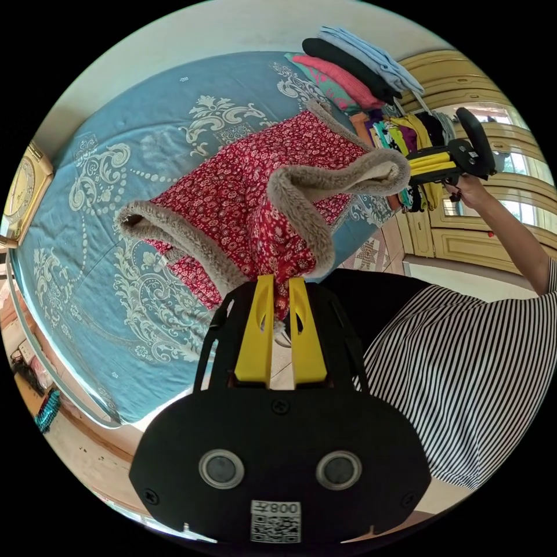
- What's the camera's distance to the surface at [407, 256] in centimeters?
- That's 178.9 cm.
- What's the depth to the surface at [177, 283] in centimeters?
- Looks like 39.2 cm.
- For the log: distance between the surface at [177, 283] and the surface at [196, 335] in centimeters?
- About 16.4 cm.
